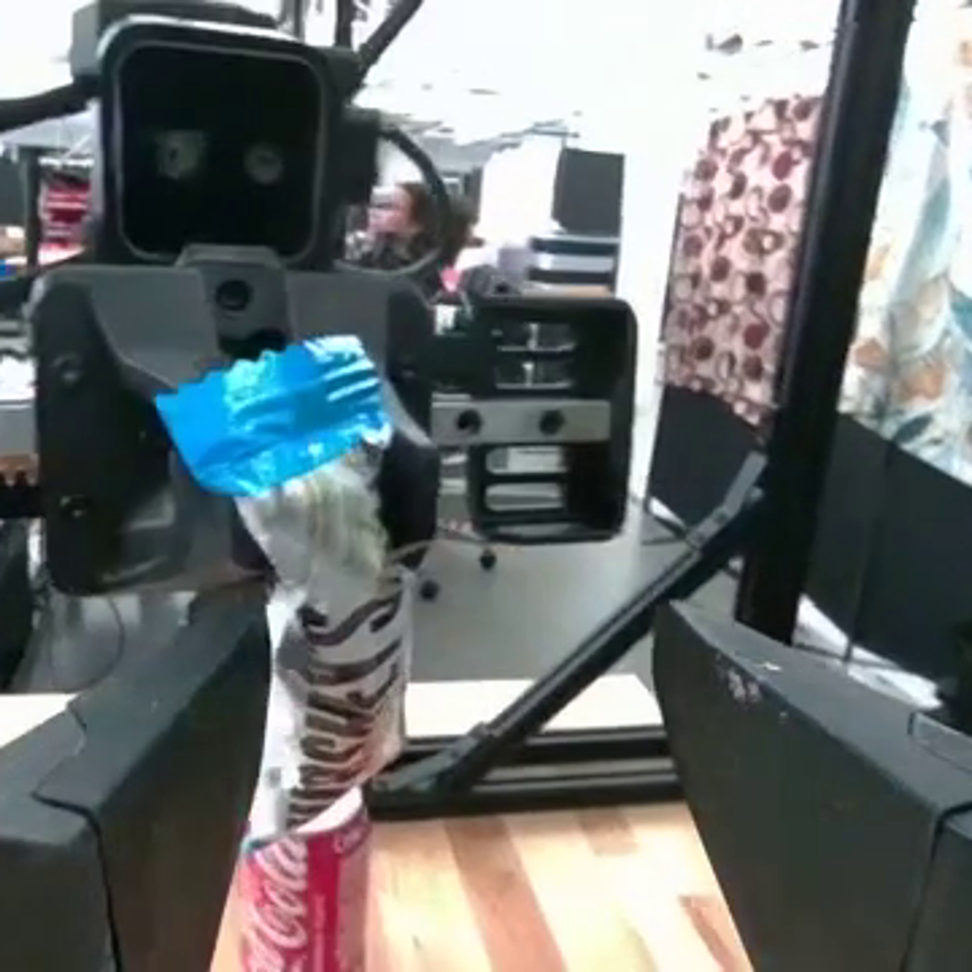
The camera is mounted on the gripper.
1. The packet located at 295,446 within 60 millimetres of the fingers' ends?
yes
